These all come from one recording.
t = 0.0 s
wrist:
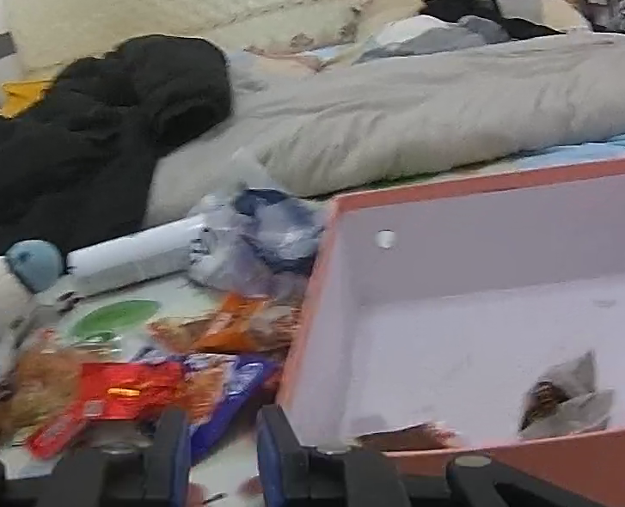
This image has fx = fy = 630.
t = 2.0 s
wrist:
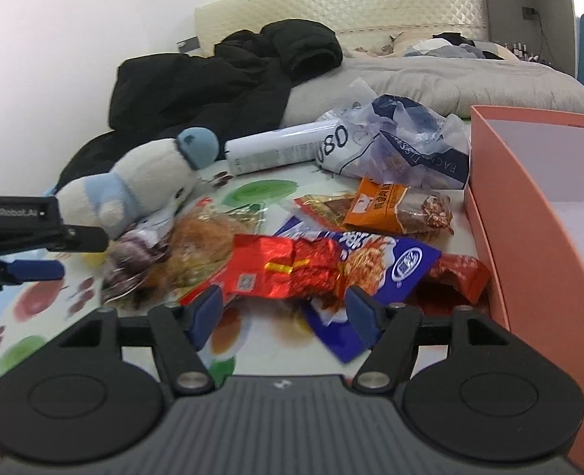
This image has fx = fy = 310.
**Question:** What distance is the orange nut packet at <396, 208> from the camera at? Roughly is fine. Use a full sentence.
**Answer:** The scene depth at the orange nut packet at <396, 208> is 28cm.

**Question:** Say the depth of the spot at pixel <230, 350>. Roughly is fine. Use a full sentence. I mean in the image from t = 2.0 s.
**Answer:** From the lens, the spot at pixel <230, 350> is about 23cm away.

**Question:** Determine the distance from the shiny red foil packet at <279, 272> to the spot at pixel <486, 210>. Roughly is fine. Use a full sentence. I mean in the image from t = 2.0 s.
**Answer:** distance from the shiny red foil packet at <279, 272> to the spot at pixel <486, 210> is roughly 19cm

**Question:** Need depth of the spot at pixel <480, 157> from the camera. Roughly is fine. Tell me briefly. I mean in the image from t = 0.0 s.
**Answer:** The depth of the spot at pixel <480, 157> is 85cm.

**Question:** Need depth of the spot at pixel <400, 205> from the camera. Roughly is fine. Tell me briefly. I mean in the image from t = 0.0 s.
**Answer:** The spot at pixel <400, 205> sits 57cm from the camera.

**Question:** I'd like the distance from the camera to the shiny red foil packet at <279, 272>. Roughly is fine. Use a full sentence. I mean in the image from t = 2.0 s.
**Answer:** The depth of the shiny red foil packet at <279, 272> is 25cm.

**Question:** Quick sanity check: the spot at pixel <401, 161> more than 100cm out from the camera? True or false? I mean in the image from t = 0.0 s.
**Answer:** False

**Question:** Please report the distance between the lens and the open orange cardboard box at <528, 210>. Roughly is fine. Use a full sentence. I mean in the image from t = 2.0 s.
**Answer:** Seen from the camera, the open orange cardboard box at <528, 210> lies at a depth of 14cm.

